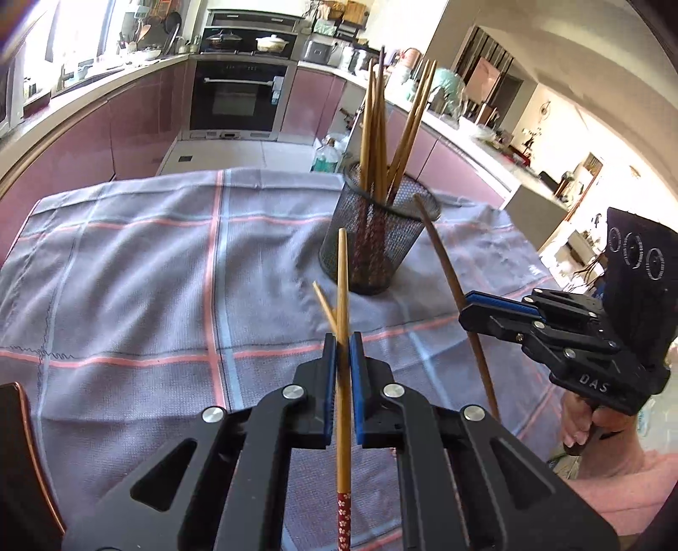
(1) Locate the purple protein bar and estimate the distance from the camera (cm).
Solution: I can't tell, because I don't see any purple protein bar.
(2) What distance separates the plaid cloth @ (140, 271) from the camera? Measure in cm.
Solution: Around 17.3 centimetres.
